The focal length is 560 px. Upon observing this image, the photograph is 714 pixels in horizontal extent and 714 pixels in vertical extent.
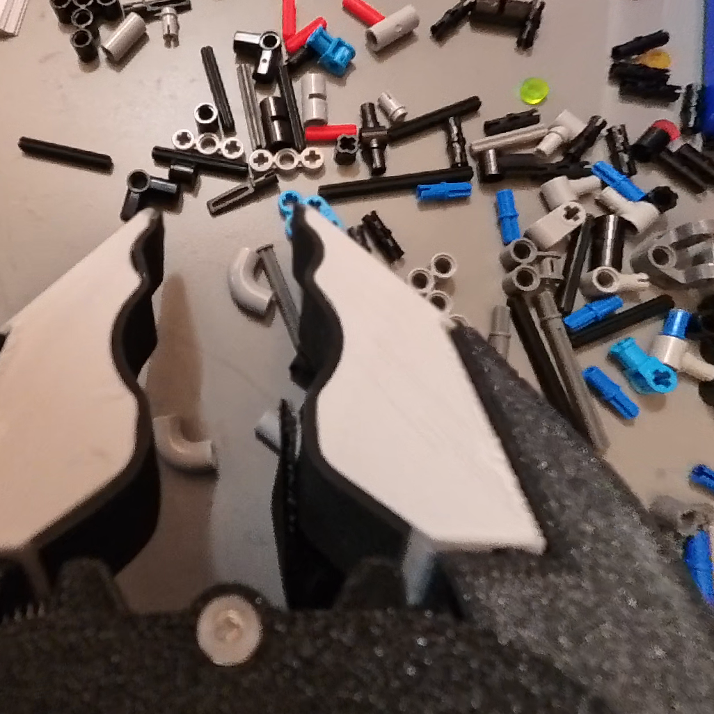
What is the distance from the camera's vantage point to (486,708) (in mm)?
55

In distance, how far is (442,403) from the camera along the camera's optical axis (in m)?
0.086

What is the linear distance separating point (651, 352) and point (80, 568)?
162mm

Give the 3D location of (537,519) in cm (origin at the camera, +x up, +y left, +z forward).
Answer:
(-1.8, -1.9, 7.4)

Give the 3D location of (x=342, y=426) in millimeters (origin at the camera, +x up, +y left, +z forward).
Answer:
(-9, 3, 80)

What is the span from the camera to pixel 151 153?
160 millimetres

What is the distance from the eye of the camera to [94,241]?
6.24 inches

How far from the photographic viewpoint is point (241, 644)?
0.056 m

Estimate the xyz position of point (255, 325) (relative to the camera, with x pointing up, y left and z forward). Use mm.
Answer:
(10, 32, 164)

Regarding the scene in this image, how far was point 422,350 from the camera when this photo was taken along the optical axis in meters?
0.094

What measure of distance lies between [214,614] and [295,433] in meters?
0.102

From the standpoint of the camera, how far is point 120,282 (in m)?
0.096

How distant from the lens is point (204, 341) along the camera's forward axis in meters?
0.161

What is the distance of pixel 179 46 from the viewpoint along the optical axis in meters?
0.169
